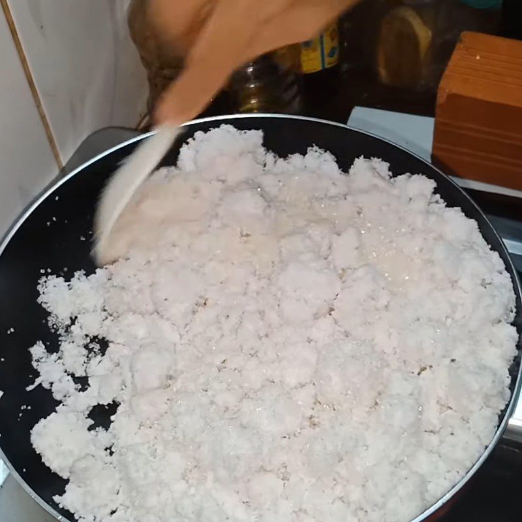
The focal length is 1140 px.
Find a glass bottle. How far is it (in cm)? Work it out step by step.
Pixel: (267, 84)
Edges: (230, 102), (298, 68)
Apparent size = √((298 − 230)² + (102 − 68)²) = 76 px
Physical size ≈ 6.4 cm
Depth = focal length × physical size / apparent size = 1140 × 6.4 / 76 = 96.0 cm
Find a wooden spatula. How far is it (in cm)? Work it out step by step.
Pixel: (128, 186)
Edges: (92, 254), (164, 125)
Apparent size = √((164 − 92)² + (254 − 125)²) = 148 px
Physical size ≈ 11.1 cm
Depth = focal length × physical size / apparent size = 1140 × 11.1 / 148 = 85.5 cm
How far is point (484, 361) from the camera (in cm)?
78.8
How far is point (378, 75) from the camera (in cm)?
100.8
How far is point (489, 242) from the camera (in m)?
0.830
